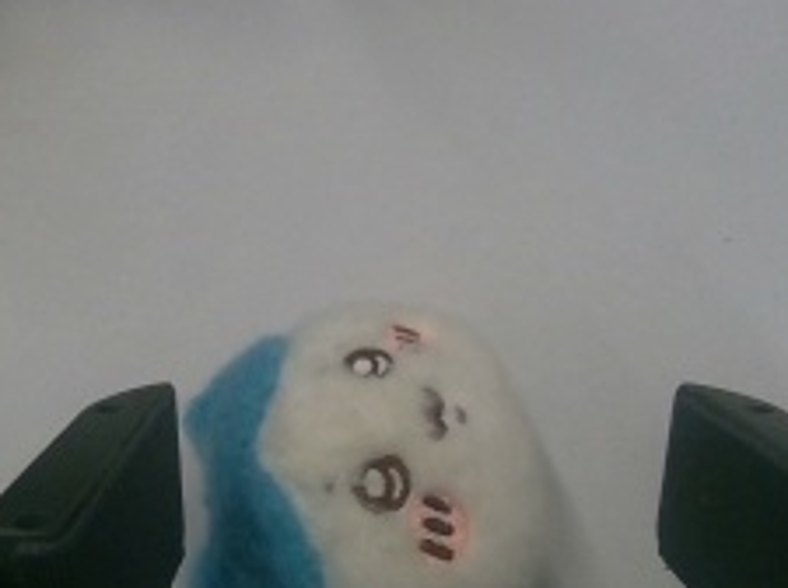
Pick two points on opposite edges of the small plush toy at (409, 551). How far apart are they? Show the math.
True span ≈ 4.9 cm
Edges: (198, 569), (543, 541)
Span in the image = √((543 - 198)² + (569 - 541)²) = 346 px
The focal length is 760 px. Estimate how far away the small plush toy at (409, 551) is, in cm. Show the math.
Depth = focal length × true span / span in the image = 760 × 4.9 / 346 = 10.8 cm
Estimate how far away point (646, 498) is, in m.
0.137
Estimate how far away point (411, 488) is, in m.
0.106
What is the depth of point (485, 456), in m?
0.110
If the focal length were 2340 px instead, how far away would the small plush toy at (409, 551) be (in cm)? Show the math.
Depth = focal length × true span / span in the image = 2340 × 4.9 / 346 = 33.1 cm
